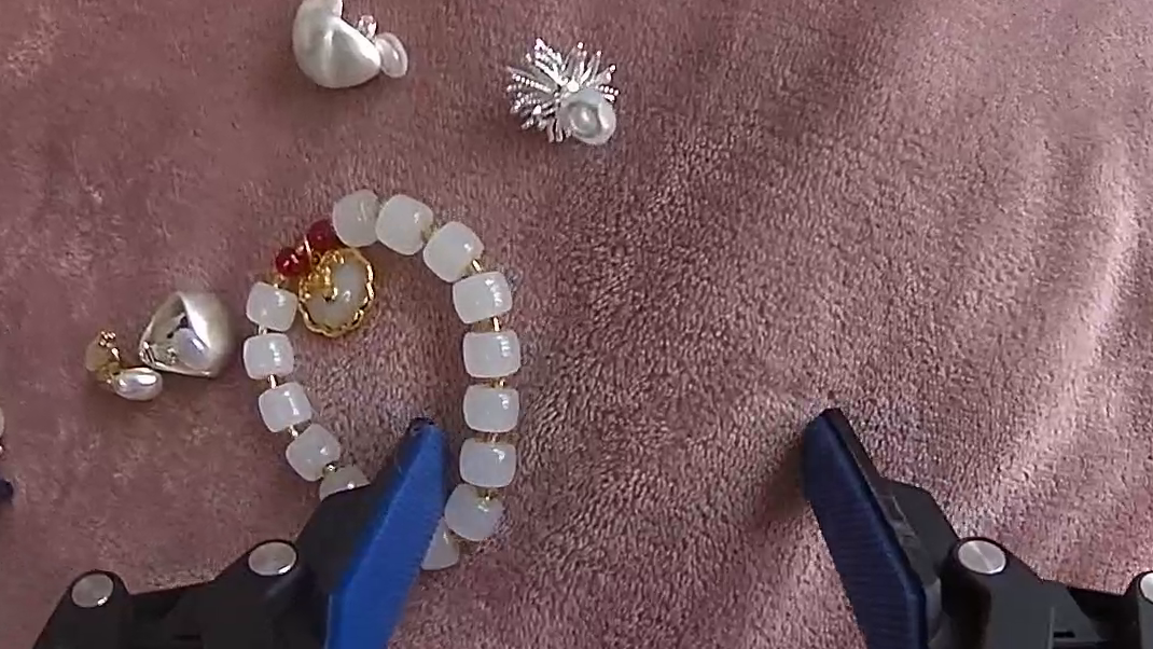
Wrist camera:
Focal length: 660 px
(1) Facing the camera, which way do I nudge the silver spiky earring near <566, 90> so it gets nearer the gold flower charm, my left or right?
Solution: Right
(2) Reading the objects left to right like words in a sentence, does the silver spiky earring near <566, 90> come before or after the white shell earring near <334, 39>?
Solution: After
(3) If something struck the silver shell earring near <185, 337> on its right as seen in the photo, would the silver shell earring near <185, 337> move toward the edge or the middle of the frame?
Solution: The edge
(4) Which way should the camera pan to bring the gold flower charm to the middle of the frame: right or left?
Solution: Left
